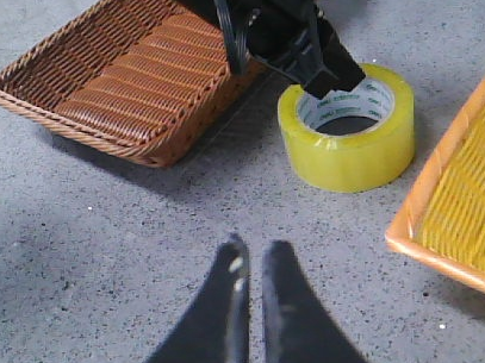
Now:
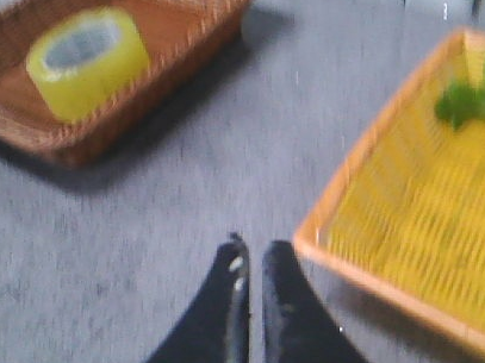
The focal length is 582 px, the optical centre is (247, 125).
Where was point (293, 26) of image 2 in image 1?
[366, 6]
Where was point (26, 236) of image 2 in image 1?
[117, 236]
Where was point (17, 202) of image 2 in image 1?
[106, 204]
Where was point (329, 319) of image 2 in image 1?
on the gripper
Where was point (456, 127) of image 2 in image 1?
out of view
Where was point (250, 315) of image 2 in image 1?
on the gripper
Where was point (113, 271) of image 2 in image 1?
[203, 269]
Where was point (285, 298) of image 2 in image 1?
on the gripper
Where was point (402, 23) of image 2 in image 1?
out of view
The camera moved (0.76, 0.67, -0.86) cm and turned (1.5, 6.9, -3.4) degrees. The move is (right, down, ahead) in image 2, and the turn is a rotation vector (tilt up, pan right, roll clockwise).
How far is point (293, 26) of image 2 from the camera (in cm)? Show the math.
Match in image 1: (366, 6)
Lens distortion: small
With the camera's turn undone = (366, 6) rotated by (-1.5, -6.9, 3.4) degrees = (300, 29)
Disparity in x = 300 - 293 = 7 px, too small to triangulate
Depth by eye ≈ 70.0 cm
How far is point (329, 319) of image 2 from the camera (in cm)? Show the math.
Match in image 1: it moves with the camera, so can't triangulate
Depth by eye ≈ 8.3 cm
